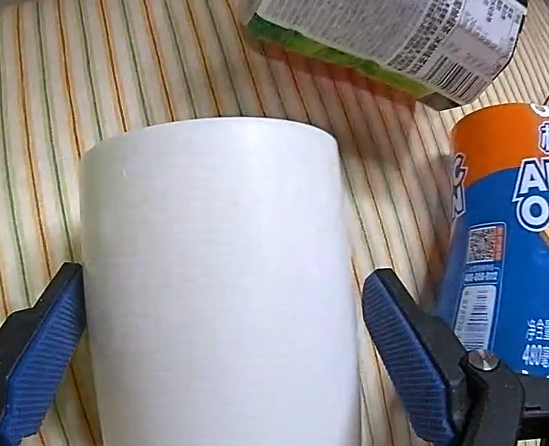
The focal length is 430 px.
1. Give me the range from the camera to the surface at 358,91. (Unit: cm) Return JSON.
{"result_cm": 18.5}
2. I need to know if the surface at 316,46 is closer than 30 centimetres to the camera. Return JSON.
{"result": true}
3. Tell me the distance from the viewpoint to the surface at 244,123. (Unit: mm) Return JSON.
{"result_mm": 86}
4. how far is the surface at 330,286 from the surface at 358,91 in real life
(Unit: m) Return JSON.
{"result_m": 0.120}
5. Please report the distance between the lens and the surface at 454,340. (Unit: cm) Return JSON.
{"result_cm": 8.8}
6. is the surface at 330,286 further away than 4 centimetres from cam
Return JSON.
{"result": true}
